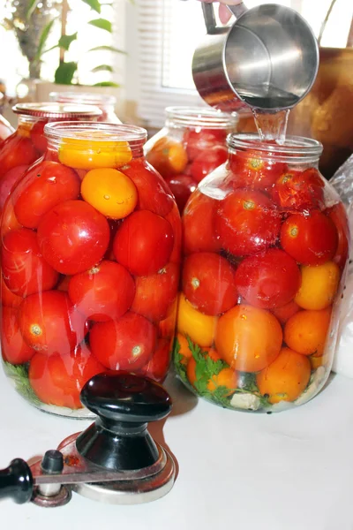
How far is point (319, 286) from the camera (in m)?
0.68
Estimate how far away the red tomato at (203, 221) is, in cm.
69.5
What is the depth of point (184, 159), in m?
0.86
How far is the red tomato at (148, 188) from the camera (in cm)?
64.7
